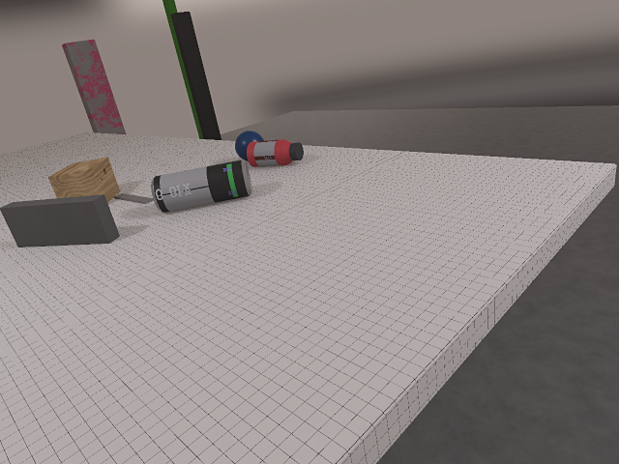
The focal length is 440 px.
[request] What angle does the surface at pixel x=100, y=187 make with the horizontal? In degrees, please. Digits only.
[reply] 89
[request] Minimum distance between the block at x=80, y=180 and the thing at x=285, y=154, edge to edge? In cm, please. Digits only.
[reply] 24.0
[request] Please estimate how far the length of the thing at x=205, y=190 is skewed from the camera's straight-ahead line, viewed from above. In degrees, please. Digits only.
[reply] 88
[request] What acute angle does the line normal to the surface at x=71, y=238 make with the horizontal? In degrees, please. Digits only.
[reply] 0
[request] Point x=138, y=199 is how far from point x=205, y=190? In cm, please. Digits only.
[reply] 16.6
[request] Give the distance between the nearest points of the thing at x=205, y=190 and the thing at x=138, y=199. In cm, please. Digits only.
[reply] 5.5
